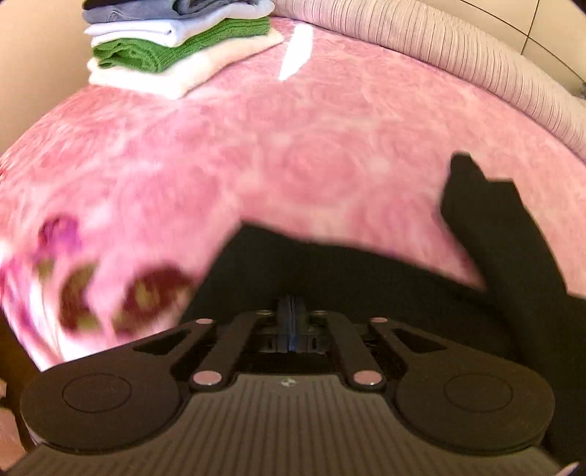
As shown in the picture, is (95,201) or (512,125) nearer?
(95,201)

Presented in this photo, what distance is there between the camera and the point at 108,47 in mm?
277

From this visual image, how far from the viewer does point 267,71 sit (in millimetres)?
344

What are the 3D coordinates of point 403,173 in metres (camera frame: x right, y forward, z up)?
(0.106, 0.237, 0.056)

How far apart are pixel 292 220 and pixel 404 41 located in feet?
1.80

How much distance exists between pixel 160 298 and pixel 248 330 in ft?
0.34

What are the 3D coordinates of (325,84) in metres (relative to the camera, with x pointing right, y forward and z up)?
(0.048, 0.325, 0.199)

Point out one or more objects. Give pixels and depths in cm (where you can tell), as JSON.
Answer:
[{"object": "striped pale quilt", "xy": [458, 48], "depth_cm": 40.9}, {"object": "black garment", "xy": [366, 278]}, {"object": "pink rose blanket", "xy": [293, 147], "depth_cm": 25.4}]

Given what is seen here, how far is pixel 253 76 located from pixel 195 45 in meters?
0.10

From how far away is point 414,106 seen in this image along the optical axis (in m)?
0.33

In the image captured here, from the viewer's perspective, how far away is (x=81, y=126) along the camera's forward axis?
0.888ft

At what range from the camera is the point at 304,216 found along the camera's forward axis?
209 millimetres

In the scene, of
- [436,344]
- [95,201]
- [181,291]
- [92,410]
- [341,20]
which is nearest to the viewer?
[92,410]

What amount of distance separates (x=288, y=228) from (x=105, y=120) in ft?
0.96

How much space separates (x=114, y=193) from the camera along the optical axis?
212mm

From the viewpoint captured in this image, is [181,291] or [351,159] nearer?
[181,291]

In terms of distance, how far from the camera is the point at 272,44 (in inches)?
16.07

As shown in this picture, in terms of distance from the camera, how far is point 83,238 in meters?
0.18
